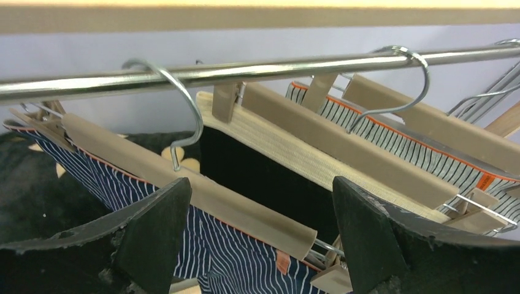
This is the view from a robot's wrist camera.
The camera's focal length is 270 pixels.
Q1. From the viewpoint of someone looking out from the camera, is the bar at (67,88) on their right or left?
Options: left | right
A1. left

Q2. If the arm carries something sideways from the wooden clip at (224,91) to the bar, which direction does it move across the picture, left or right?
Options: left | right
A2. left

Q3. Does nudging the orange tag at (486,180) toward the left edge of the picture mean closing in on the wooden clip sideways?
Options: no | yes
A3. yes

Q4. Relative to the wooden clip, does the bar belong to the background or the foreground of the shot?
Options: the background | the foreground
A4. the foreground

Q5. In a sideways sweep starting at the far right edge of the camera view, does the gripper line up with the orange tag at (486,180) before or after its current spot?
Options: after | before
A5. before

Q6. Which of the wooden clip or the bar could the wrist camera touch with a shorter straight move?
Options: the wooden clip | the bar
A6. the bar

